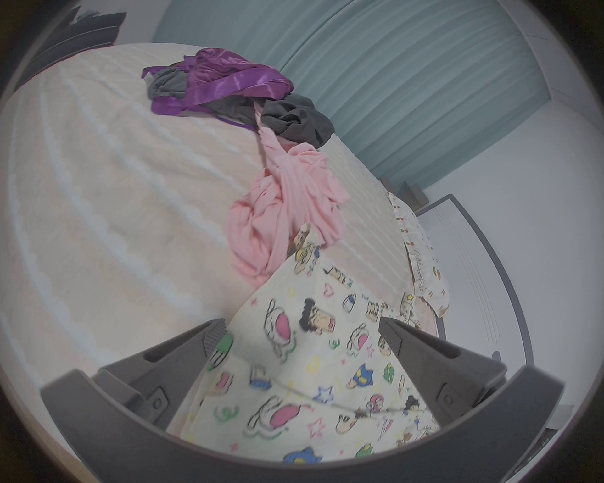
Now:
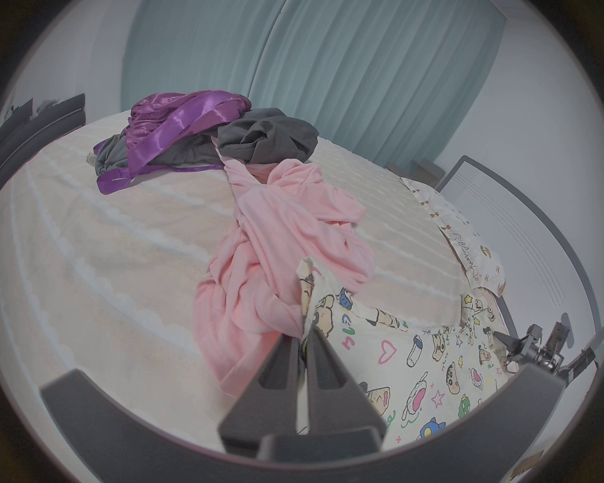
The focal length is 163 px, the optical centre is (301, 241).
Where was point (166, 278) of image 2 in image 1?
[209, 190]
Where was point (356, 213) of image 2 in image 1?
[342, 198]
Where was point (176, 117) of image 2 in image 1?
[236, 77]
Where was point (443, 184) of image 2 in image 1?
[423, 211]
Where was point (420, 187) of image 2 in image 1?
[401, 205]
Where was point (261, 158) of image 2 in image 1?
[289, 135]
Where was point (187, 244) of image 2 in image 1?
[226, 175]
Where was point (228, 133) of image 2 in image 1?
[273, 107]
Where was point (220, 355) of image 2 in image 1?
[241, 245]
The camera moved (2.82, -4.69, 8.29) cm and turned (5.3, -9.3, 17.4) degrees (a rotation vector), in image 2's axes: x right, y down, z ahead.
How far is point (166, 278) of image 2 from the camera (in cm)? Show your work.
Match in image 1: (209, 190)
Lens distortion: too large to triangulate
Depth by eye ≈ 12.1 cm
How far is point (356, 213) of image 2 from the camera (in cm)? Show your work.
Match in image 1: (342, 198)
Lens distortion: small
Without the rotation = (342, 198) rotated by (-5.3, 9.3, -17.4) degrees = (357, 197)
Shift in y = 197 − 213 = -16 px
Pixels from centre = 197 − 241 = -44 px
Depth = (focal length × move down − pixels from centre × move ahead) ÷ shift = (163 × (-4.69) − (-44) × 8.29) ÷ (-16) = (-764.47 − (-364.76)) ÷ (-16) = -399.71 ÷ (-16) = 25.0 cm
